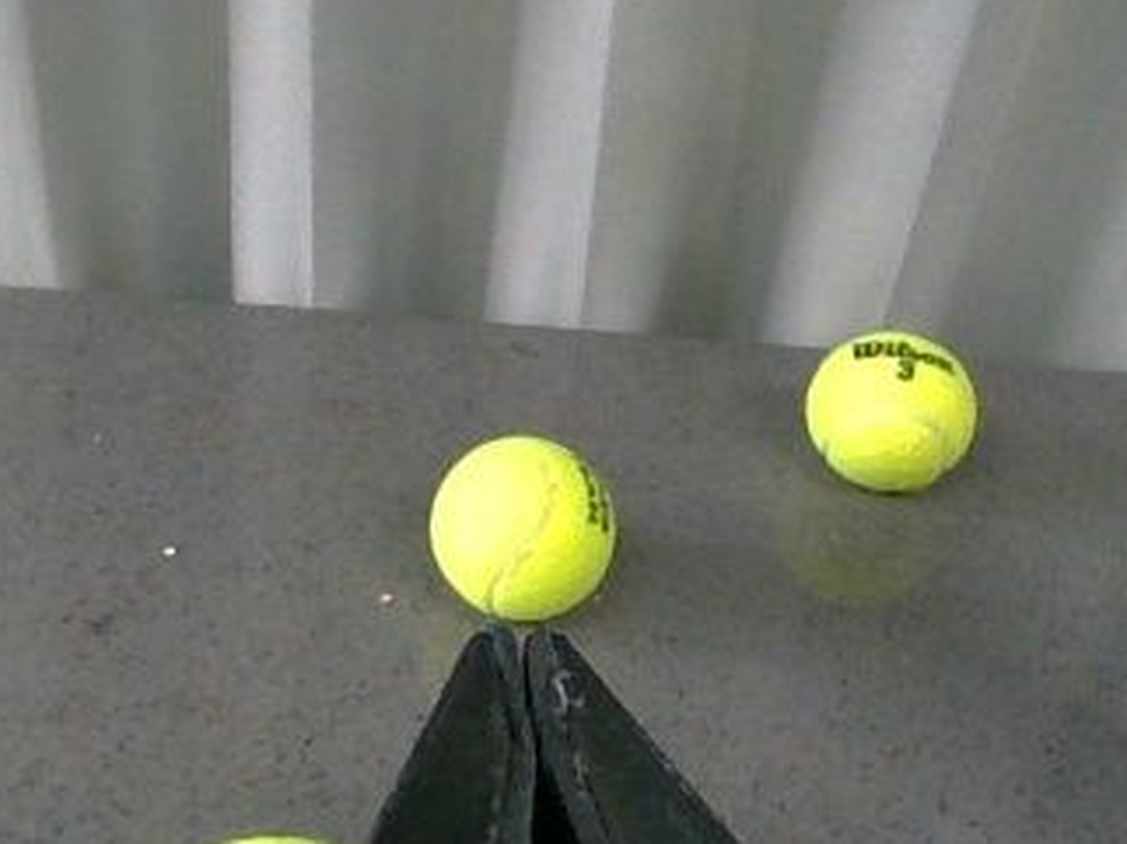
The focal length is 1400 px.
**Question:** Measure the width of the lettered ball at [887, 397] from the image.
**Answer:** Looks like 67 millimetres.

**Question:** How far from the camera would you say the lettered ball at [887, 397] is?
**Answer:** It's about 573 millimetres away.

